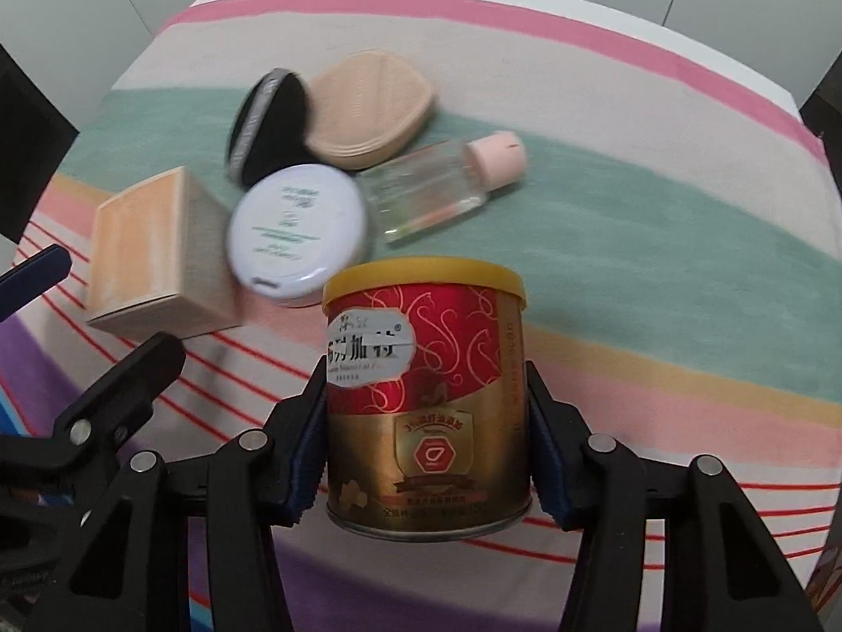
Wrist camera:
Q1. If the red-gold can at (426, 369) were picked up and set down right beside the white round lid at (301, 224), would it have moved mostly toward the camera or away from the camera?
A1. Away from the camera.

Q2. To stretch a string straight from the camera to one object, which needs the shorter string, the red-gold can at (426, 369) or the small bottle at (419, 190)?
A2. The red-gold can.

